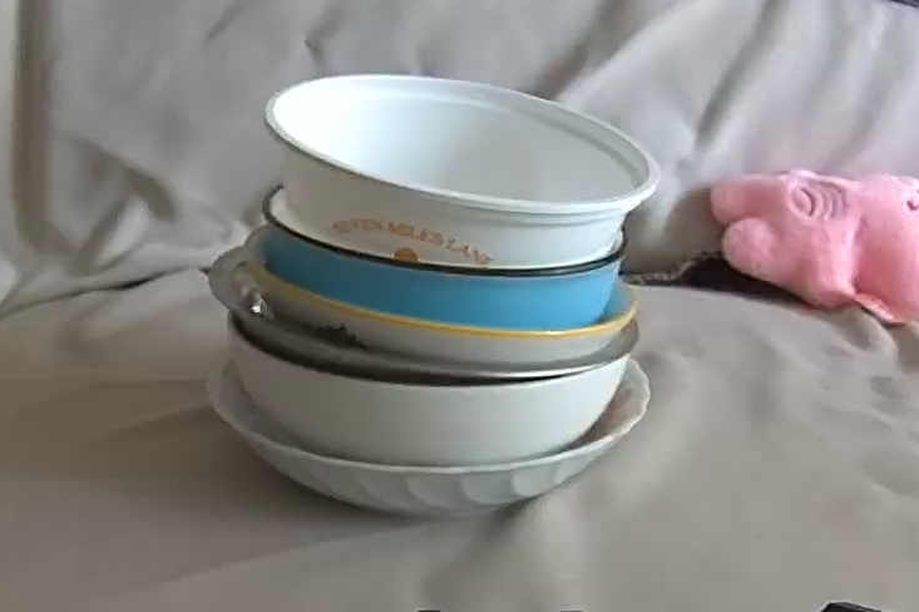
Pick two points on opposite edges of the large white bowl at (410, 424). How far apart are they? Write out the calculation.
Actual span ≈ 13.5 cm
Opposite edges: (246, 389), (599, 415)
Span in pixels = √((599 - 246)² + (415 - 389)²) = 354 px
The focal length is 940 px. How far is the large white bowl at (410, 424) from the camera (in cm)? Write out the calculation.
Depth = focal length × actual span / span in pixels = 940 × 13.5 / 354 = 35.8 cm
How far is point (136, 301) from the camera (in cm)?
59.0
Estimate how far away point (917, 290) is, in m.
0.679
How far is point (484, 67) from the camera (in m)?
0.697
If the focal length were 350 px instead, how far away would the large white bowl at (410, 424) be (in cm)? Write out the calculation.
Depth = focal length × actual span / span in pixels = 350 × 13.5 / 354 = 13.3 cm
